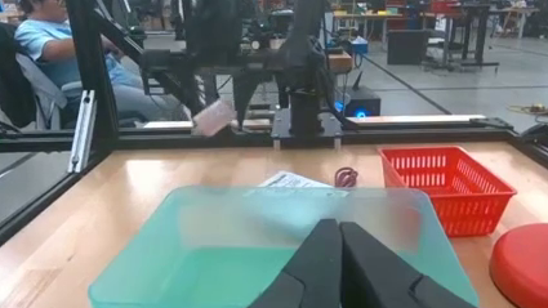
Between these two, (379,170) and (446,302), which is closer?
(446,302)

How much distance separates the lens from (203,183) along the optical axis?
62.7 cm

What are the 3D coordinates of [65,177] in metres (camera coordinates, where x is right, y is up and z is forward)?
(-0.316, -0.036, 0.655)

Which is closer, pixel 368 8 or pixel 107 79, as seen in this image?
pixel 107 79

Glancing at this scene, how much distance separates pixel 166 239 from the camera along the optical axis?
400 mm

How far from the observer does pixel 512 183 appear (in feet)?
1.909

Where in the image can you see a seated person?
(54, 41)

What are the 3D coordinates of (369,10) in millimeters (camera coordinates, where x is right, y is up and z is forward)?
(935, 1391, 4107)

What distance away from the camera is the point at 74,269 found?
1.406 ft

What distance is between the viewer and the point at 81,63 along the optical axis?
73.3cm

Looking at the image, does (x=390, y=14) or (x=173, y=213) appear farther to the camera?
(x=390, y=14)

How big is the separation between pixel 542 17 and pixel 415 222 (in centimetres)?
472.7

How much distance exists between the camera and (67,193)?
2.008 ft

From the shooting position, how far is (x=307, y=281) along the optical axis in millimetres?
70

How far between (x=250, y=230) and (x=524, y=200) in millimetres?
367

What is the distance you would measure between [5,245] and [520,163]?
28.76 inches

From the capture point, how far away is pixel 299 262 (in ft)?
0.255

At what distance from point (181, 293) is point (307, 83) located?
0.445 meters
